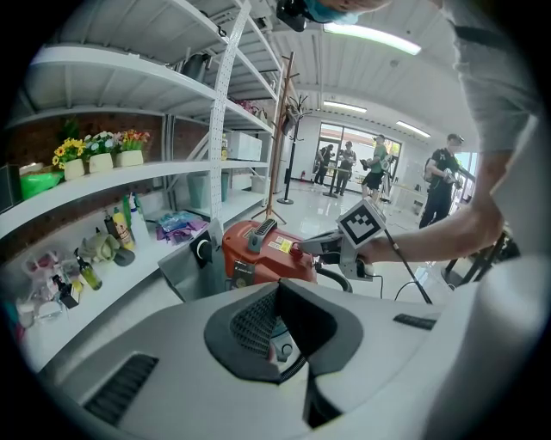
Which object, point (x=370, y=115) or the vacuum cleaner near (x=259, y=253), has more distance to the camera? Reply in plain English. Point (x=370, y=115) is farther.
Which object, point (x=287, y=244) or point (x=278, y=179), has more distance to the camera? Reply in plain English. Point (x=278, y=179) is farther.
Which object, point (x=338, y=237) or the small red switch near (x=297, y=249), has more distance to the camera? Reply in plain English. The small red switch near (x=297, y=249) is farther.
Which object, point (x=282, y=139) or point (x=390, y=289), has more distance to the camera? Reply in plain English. Point (x=282, y=139) is farther.
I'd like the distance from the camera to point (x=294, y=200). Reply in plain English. The depth is 2.372 meters.
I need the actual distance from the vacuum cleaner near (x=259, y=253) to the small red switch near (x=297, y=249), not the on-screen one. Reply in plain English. I'd say 0.100 meters.
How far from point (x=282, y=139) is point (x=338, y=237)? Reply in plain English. About 2.426 meters apart.
